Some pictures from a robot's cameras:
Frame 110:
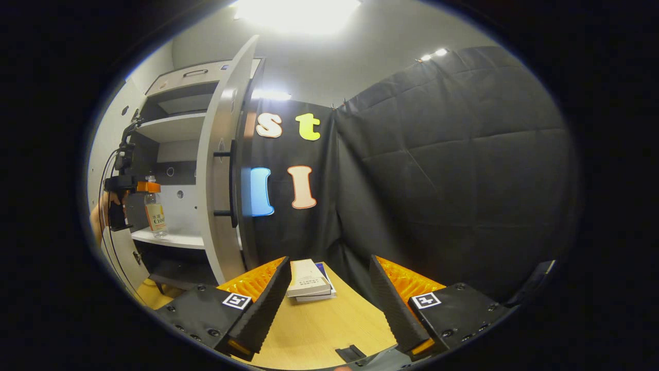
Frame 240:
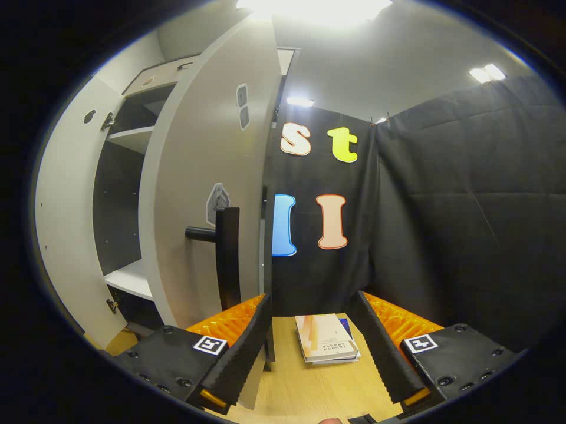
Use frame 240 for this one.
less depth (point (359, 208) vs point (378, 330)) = Point (378, 330).
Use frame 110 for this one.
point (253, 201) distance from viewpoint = 82.3 centimeters.
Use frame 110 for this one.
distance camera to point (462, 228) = 47.7 centimeters.
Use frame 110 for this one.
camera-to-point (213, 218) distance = 18.9 centimeters.
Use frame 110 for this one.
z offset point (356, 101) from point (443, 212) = 50.7 centimeters.
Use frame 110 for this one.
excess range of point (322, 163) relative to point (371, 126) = 26.5 centimeters.
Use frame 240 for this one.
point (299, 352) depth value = 51.5 centimeters.
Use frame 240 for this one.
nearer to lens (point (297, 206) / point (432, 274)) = Point (432, 274).
